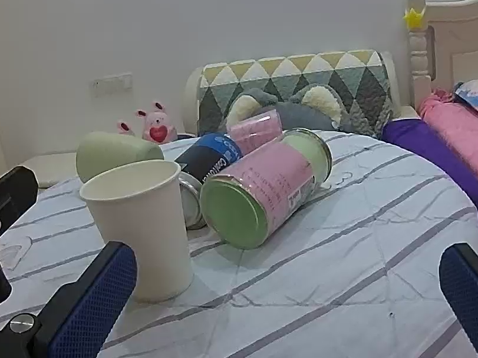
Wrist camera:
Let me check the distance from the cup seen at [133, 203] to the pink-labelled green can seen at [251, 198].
I'd say 9.3cm.
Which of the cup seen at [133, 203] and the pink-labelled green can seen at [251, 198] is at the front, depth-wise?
Should be the cup.
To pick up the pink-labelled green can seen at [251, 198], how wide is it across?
About 6.1cm, judging by the image.
